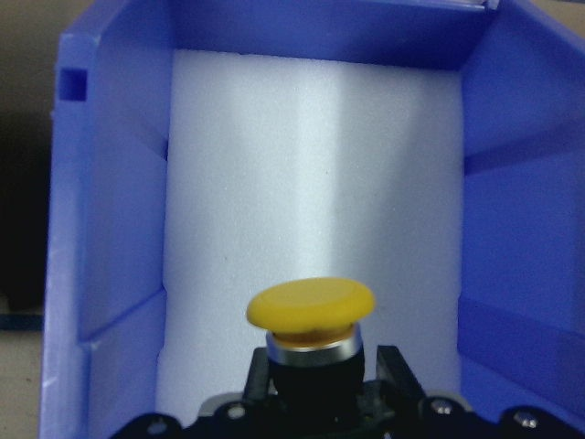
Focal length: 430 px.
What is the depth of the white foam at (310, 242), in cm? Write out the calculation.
Physical size ≈ 17.2 cm
Edges: (165, 236), (458, 249)
Size in pixels = √((458 - 165)² + (249 - 236)²) = 293 px
Depth = focal length × physical size / size in pixels = 430 × 17.2 / 293 = 25.2 cm
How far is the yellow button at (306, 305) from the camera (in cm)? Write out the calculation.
Physical size ≈ 4.5 cm
Edges: (247, 312), (374, 299)
Size in pixels = √((374 - 247)² + (312 - 299)²) = 128 px
Depth = focal length × physical size / size in pixels = 430 × 4.5 / 128 = 15.1 cm
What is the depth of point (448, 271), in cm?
25.5
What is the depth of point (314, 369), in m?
0.131
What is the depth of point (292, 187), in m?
0.249
